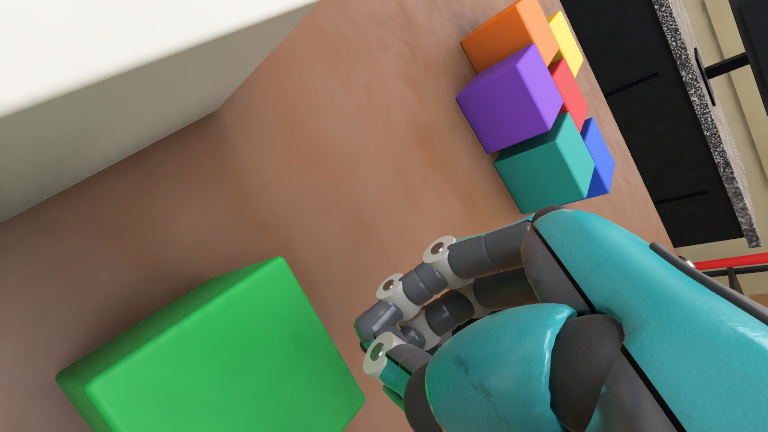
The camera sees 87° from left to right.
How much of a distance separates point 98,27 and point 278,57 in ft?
0.45

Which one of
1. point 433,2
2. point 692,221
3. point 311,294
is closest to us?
point 311,294

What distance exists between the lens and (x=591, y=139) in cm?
35.2

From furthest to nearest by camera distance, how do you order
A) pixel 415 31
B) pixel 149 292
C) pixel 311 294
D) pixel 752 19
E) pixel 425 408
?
pixel 752 19 → pixel 415 31 → pixel 311 294 → pixel 149 292 → pixel 425 408

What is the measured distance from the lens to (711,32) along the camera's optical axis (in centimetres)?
345.4

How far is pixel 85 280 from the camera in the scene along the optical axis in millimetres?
128

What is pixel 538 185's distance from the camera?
32.0cm

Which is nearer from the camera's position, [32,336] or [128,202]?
[32,336]

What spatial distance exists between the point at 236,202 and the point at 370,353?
100 millimetres

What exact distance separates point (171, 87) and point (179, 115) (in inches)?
1.46

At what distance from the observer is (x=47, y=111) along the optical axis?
70 mm

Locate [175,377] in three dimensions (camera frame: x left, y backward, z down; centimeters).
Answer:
(4.7, -9.1, 3.7)

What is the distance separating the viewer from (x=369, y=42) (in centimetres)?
25.7

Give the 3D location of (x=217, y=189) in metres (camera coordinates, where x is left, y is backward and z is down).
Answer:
(0.068, -0.165, -0.011)

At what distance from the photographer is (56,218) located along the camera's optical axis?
126 millimetres

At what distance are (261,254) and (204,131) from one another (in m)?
0.06

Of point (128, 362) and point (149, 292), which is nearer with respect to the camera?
point (128, 362)

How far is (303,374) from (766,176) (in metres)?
5.23

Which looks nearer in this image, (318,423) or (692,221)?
(318,423)

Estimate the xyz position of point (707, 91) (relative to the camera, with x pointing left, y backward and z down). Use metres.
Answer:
(-1.557, -1.936, -0.599)

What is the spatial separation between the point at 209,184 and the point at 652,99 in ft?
7.44

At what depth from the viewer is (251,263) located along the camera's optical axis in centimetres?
16.7

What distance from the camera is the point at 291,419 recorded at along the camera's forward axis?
10.7 centimetres
